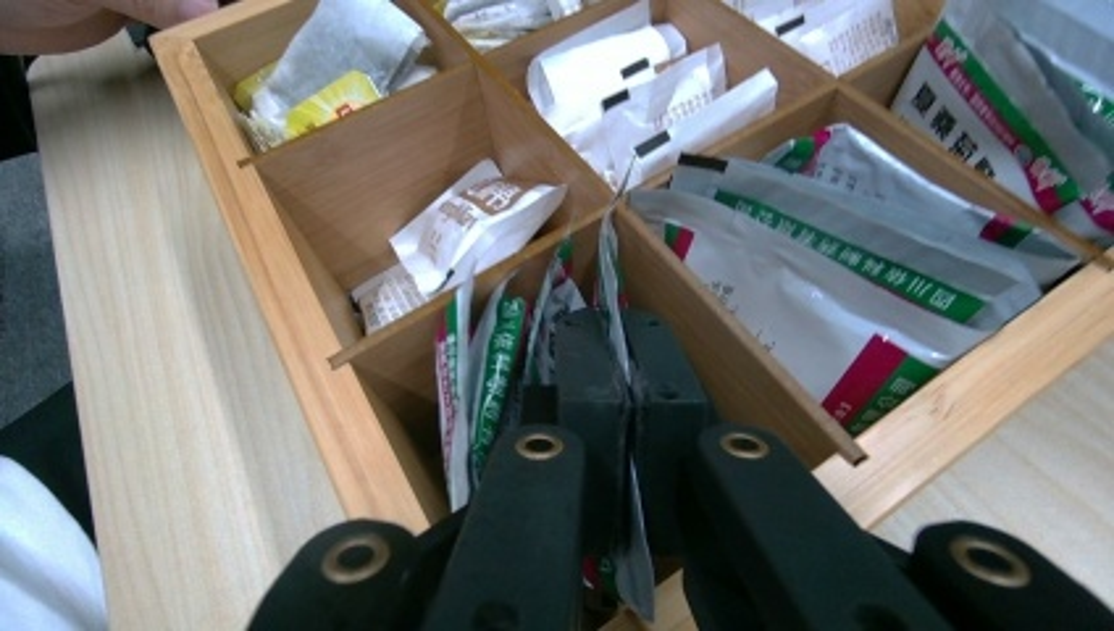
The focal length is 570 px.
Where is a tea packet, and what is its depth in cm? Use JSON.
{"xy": [482, 219], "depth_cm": 15.2}
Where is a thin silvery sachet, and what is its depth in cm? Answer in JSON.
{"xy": [836, 156], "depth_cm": 14.0}
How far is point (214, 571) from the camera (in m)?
0.168
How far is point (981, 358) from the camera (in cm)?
10.5
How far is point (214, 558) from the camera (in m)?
0.170
